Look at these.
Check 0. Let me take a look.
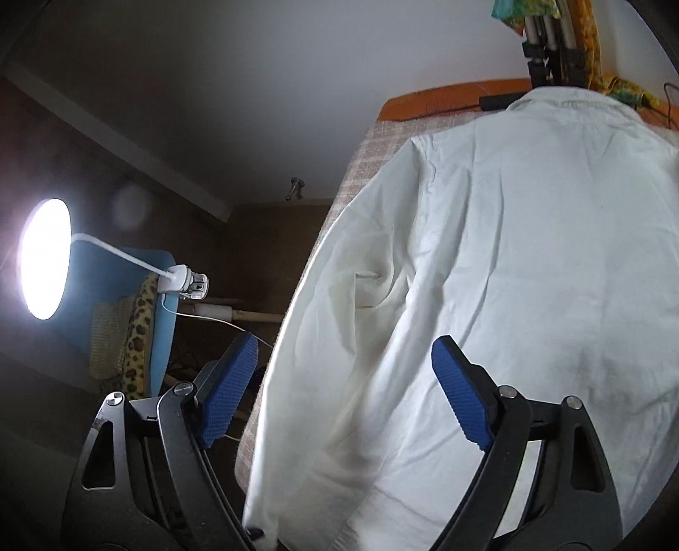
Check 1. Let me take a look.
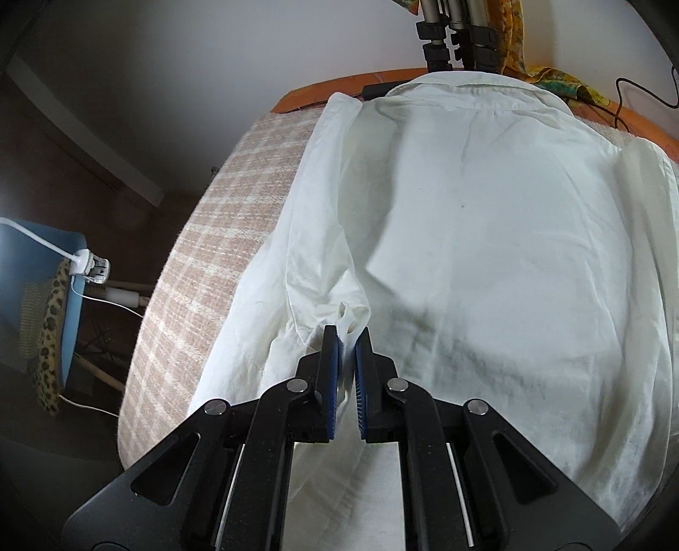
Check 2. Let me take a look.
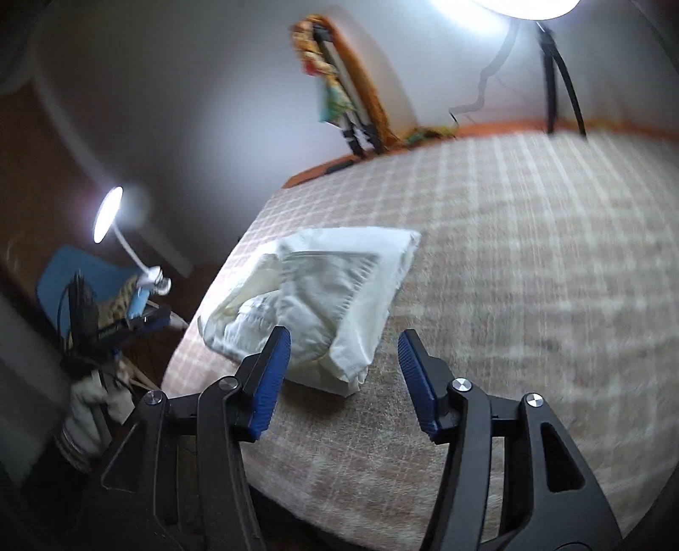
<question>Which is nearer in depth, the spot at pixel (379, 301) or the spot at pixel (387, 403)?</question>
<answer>The spot at pixel (387, 403)</answer>
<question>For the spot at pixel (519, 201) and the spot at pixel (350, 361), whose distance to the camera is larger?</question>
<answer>The spot at pixel (519, 201)</answer>
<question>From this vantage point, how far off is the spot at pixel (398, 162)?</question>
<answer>Around 16.5 inches</answer>
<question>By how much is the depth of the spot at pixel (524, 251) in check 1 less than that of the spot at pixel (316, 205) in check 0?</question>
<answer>33.7 inches</answer>
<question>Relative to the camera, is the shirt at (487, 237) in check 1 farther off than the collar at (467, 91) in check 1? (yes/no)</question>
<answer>No</answer>
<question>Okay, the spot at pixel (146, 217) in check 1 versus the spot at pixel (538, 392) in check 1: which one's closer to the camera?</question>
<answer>The spot at pixel (538, 392) in check 1</answer>
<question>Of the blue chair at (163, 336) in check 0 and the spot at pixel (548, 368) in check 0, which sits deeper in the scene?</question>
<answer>The blue chair at (163, 336) in check 0</answer>
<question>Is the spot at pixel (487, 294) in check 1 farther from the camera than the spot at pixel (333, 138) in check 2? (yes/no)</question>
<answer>No</answer>
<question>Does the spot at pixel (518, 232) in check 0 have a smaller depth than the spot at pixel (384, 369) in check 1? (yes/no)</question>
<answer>No</answer>
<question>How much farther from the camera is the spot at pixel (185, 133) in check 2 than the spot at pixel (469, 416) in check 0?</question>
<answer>23.9 inches</answer>
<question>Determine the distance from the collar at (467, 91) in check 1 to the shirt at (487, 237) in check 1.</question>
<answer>Around 5.9 inches</answer>
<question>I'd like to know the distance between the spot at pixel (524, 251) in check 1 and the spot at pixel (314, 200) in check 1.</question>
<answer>Around 5.0 inches</answer>
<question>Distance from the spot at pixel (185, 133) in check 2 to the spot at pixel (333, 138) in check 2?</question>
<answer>Around 20.6 inches</answer>
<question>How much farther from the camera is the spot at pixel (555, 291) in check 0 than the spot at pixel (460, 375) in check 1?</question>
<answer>1.2 inches</answer>
